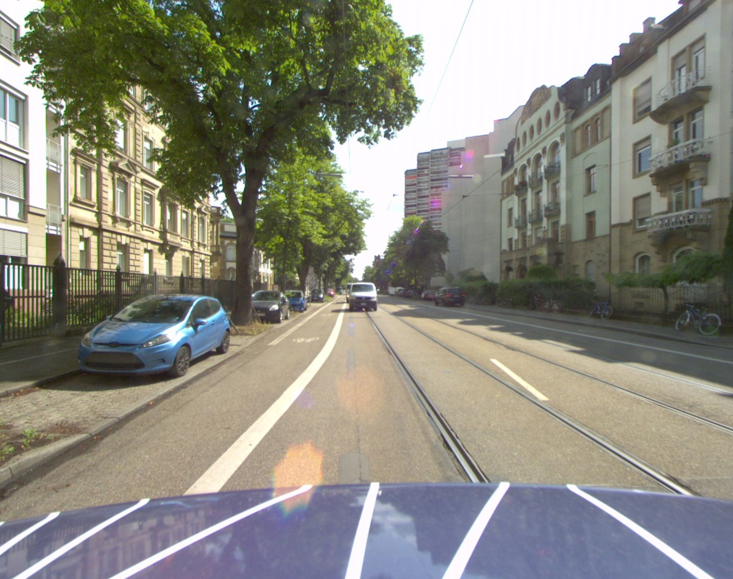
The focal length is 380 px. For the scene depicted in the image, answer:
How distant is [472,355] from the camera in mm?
9135

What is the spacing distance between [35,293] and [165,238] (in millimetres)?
19910

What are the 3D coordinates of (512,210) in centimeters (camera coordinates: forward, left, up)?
(4381, -1693, 905)

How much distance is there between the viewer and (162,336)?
6.93 metres

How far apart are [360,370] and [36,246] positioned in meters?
17.6

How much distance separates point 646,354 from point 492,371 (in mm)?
5130

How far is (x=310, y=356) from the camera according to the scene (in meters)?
9.50

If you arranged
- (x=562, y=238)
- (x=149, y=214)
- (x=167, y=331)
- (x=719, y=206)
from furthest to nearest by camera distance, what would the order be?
(x=562, y=238), (x=149, y=214), (x=719, y=206), (x=167, y=331)

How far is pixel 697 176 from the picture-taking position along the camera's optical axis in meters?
19.1

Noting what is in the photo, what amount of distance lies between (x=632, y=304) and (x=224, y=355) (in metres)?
25.5

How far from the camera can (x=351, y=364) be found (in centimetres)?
824

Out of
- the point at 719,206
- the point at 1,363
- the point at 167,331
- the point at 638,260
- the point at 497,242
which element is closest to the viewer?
the point at 167,331

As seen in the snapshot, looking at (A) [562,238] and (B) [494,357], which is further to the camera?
(A) [562,238]

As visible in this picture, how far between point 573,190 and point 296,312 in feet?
79.8

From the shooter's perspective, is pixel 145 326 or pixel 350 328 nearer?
pixel 145 326

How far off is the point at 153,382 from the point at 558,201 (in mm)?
33184

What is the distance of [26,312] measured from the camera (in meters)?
9.77

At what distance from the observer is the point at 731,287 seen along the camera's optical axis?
40.2ft

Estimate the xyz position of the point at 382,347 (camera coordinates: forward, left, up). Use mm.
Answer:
(10883, -480, -1638)

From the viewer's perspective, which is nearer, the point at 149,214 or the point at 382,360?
the point at 382,360

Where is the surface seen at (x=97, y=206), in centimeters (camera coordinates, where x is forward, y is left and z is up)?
(2139, 1463, 453)

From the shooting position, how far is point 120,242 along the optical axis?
23.2m

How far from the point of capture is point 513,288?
28017 mm
